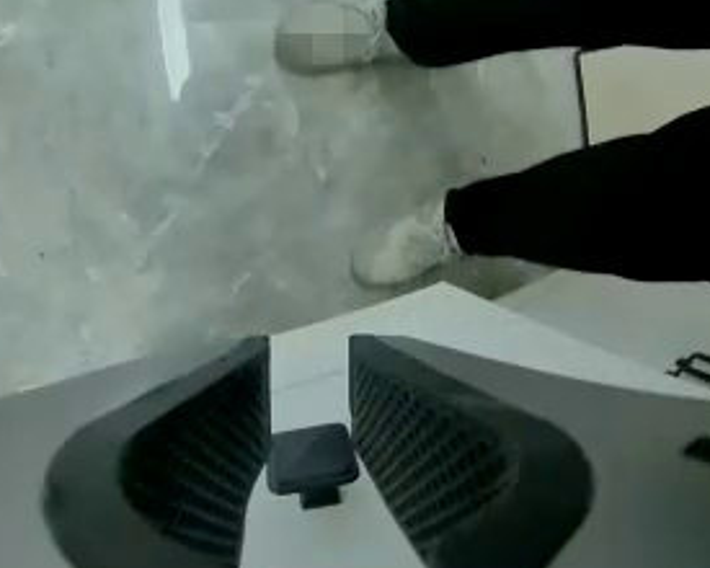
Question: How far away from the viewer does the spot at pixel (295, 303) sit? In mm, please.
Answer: 728mm.

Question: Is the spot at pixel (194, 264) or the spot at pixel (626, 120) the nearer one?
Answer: The spot at pixel (194, 264).

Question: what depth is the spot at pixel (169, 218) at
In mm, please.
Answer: 587mm.

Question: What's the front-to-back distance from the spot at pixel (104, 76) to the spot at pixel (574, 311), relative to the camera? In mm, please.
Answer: 161mm.

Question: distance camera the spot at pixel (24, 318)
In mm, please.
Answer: 547mm.

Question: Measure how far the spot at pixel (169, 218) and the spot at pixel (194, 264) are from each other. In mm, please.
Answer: 90mm.

